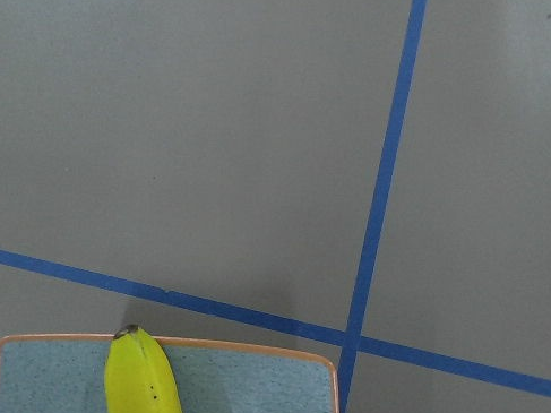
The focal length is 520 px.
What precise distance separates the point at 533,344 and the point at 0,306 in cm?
37.5

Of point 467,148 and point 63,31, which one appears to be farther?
point 63,31

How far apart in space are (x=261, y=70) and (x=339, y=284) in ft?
0.552

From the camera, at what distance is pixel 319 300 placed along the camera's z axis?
1.179 feet

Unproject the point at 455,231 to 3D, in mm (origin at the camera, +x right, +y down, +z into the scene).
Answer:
(121, 17, 354)

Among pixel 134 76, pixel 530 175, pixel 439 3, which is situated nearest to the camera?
pixel 530 175

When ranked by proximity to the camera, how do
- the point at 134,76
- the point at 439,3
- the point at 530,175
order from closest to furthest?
the point at 530,175 → the point at 439,3 → the point at 134,76

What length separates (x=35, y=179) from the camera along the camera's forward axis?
40.6cm

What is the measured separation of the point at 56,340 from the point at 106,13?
26.0cm

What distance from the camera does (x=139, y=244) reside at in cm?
38.5

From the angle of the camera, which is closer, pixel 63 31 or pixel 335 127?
pixel 335 127

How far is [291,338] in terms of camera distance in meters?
0.357

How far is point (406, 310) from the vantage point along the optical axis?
1.149ft

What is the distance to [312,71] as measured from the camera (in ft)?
1.274

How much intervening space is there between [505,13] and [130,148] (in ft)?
0.954

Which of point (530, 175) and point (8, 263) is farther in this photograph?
point (8, 263)

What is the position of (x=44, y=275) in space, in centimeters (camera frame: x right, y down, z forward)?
(-17.2, 5.2, 39.1)

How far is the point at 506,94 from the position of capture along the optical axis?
365 mm

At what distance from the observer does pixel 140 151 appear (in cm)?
39.7

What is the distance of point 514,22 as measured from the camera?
14.67 inches

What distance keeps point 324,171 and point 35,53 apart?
256 mm

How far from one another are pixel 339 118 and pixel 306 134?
0.027 metres

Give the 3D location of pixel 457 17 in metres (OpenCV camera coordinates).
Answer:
(0.131, -0.136, 0.379)
